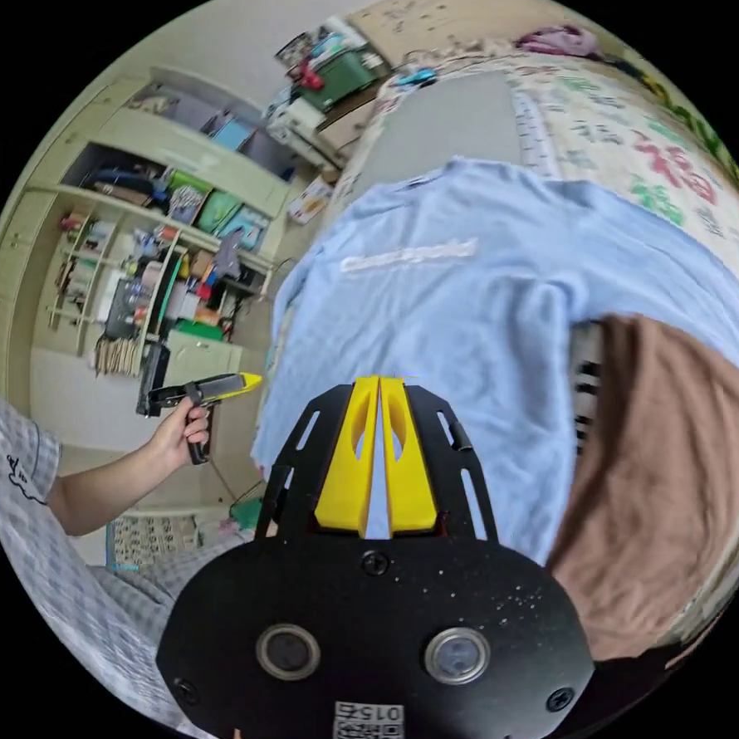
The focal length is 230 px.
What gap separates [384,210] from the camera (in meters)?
0.378

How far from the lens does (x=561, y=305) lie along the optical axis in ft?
0.580

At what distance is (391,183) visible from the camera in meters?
0.392

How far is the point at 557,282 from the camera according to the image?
0.180 metres

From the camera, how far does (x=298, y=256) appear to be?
1.576 m

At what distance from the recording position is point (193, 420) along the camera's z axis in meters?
0.285

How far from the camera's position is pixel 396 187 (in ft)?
1.214
